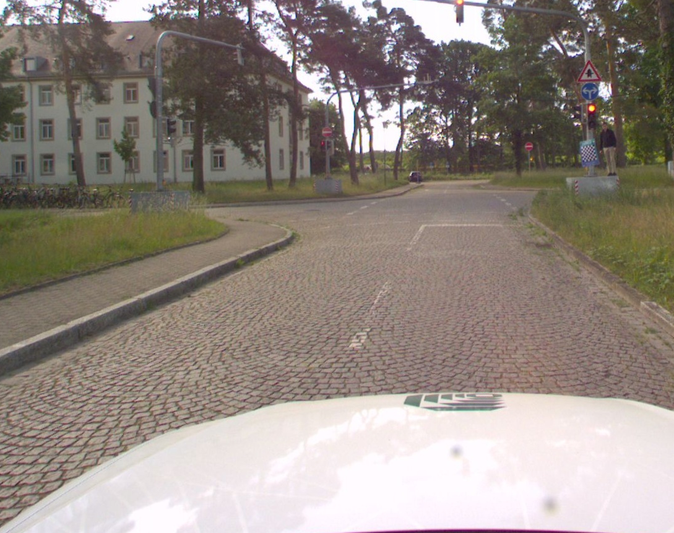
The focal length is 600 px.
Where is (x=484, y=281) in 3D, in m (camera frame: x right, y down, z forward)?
(2.03, 0.22, 8.07)

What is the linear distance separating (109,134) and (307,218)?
49.2 metres

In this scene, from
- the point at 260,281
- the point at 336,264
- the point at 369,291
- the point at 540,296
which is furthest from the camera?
the point at 336,264

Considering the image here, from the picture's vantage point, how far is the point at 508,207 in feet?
74.5

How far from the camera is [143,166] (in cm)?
6451

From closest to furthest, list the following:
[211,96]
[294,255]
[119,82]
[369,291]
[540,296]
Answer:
[540,296]
[369,291]
[294,255]
[211,96]
[119,82]

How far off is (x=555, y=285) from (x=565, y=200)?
26.4 feet

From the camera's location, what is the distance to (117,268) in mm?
10580

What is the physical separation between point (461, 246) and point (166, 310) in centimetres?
584

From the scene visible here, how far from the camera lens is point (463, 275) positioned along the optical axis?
337 inches

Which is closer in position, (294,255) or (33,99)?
(294,255)

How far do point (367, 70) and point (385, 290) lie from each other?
35941 mm

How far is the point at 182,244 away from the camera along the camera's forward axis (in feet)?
43.2

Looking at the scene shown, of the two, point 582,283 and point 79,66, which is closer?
point 582,283

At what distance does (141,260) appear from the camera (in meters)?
11.3

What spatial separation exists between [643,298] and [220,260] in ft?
23.6

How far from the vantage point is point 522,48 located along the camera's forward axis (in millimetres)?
43947

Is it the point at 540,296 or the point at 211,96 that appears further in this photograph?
the point at 211,96

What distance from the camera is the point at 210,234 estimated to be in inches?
593

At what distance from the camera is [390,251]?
37.3 ft

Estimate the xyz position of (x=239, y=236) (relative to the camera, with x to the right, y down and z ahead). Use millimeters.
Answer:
(-2268, -787, 15570)

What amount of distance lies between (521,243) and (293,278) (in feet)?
17.2

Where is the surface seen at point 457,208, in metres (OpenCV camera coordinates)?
(4.65, -2.09, 22.23)
